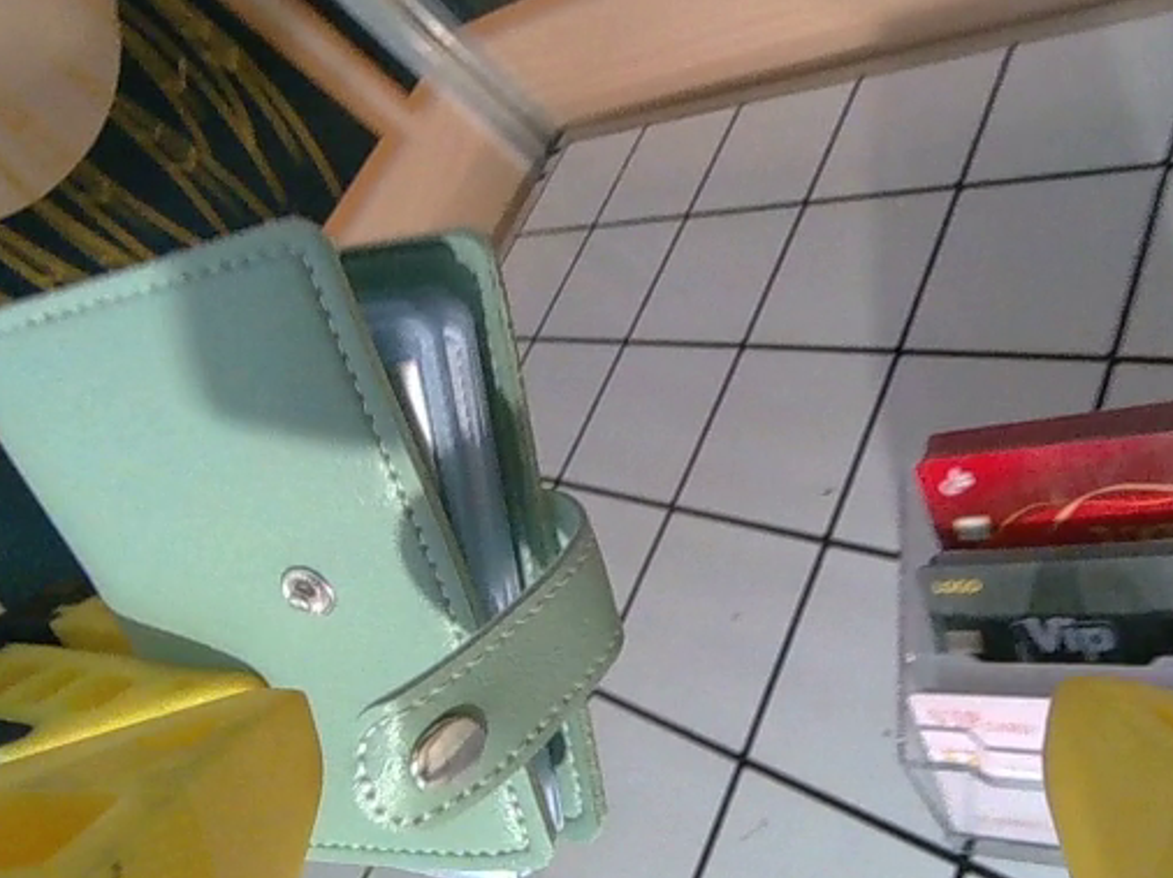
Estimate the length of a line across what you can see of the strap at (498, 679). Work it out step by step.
True size ≈ 4.7 cm
Edges: (377, 821), (602, 558)
Size in the image = √((602 − 377)² + (821 − 558)²) = 346 px
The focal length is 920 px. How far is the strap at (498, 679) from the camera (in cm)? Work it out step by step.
Depth = focal length × true size / size in the image = 920 × 4.7 / 346 = 12.5 cm
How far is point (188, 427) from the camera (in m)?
0.127
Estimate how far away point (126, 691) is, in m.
0.146
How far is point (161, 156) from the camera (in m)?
0.664
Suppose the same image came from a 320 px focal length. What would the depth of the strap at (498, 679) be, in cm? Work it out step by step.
Depth = focal length × true size / size in the image = 320 × 4.7 / 346 = 4.3 cm
